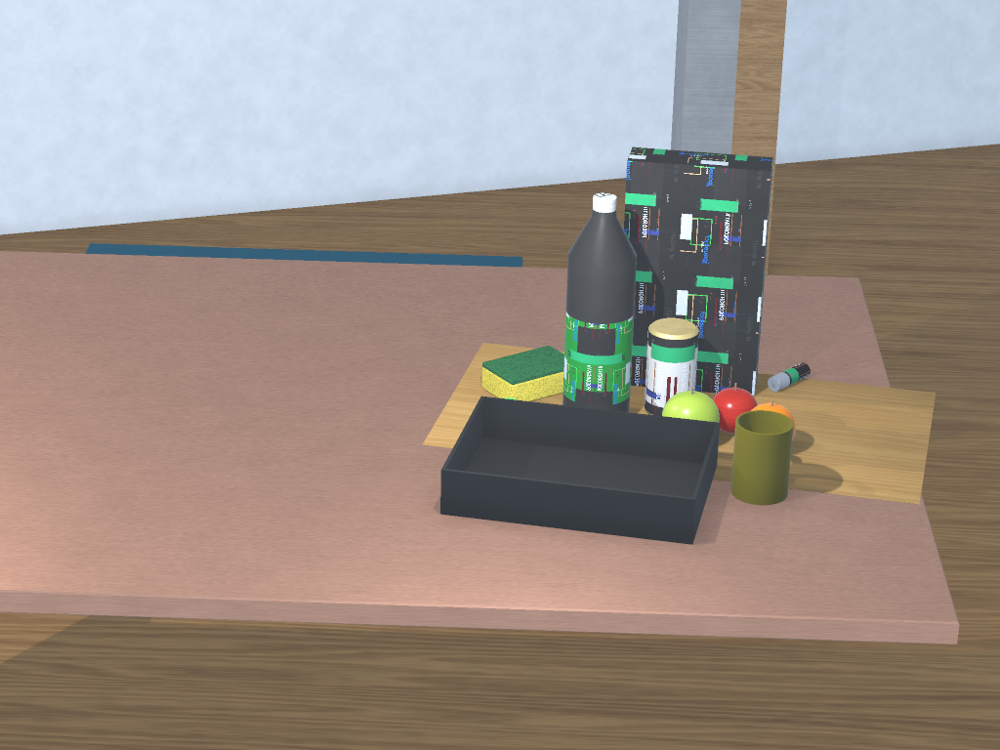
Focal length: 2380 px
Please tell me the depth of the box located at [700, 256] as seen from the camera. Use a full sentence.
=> The range from the camera to the box located at [700, 256] is 3.15 metres.
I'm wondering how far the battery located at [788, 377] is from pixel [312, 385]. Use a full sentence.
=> The segment joining pixel [312, 385] and the battery located at [788, 377] has a length of 0.65 metres.
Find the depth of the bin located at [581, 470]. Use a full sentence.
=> The camera's distance to the bin located at [581, 470] comes out to 2.99 metres.
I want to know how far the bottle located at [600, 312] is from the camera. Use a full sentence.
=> The bottle located at [600, 312] lies at roughly 3.03 metres from the camera.
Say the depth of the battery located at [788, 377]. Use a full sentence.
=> Relative to the camera, the battery located at [788, 377] sits at a depth of 3.23 metres.
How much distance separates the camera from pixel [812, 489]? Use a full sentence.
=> The depth at pixel [812, 489] is 2.96 metres.
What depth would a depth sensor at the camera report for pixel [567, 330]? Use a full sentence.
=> The z-distance from the camera to pixel [567, 330] is 3.07 metres.
